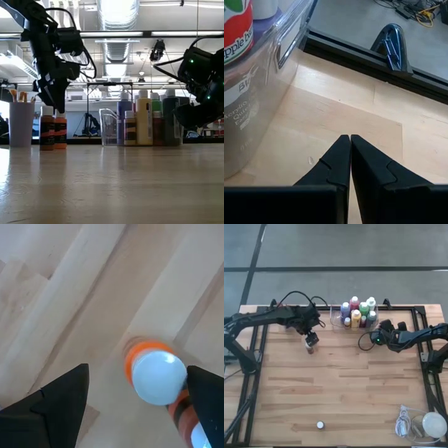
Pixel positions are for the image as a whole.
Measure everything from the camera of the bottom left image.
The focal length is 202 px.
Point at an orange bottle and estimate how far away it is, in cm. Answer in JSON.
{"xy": [155, 376], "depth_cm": 9.7}
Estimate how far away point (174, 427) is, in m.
0.200
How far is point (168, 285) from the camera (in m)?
0.192
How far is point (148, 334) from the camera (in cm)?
19.4
